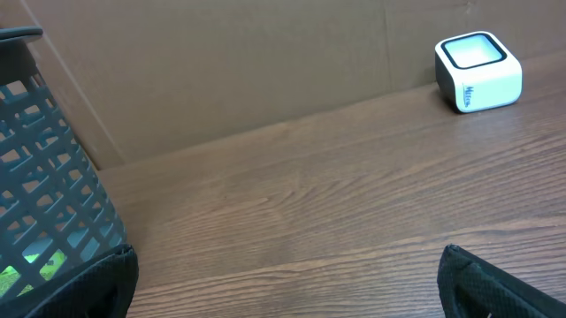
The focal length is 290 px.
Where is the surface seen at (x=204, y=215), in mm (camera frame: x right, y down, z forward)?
(-116, 81, 418)

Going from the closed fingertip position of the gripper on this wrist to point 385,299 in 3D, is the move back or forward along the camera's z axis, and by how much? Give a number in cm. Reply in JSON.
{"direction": "forward", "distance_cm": 14.7}

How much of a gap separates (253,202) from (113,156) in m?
0.494

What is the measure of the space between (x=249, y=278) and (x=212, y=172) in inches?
10.34

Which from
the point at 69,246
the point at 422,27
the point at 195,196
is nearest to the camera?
the point at 69,246

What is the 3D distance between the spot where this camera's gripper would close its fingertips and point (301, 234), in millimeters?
245

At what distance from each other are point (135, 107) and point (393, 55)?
0.564m

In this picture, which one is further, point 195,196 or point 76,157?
point 195,196

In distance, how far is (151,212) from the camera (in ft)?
1.536

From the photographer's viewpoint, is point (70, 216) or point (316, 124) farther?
point (316, 124)

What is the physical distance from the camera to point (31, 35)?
0.258 m

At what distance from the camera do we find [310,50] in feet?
1.856

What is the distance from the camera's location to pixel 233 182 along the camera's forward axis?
1.551 feet

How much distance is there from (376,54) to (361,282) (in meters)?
0.453

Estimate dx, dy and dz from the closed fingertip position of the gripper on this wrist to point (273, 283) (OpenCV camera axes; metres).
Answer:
(-0.010, 0.090, 0.193)

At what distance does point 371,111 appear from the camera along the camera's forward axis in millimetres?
545

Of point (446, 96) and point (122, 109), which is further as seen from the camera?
point (122, 109)

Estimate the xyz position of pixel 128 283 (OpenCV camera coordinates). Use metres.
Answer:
(-0.046, 0.037, 0.085)

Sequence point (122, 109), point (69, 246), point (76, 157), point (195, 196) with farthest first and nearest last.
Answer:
point (122, 109) > point (195, 196) > point (76, 157) > point (69, 246)

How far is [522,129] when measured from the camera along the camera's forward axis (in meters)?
0.377

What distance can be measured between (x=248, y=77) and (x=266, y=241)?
1.236 feet

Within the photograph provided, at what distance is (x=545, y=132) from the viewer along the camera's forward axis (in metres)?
0.358

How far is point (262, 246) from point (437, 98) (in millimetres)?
412

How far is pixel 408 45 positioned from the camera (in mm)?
551

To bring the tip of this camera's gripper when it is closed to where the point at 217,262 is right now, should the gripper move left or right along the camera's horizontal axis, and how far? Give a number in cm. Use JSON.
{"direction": "left", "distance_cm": 7.6}

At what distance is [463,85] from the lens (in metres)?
0.426

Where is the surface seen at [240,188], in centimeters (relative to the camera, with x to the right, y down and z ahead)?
(-6.9, 4.5, 45.1)
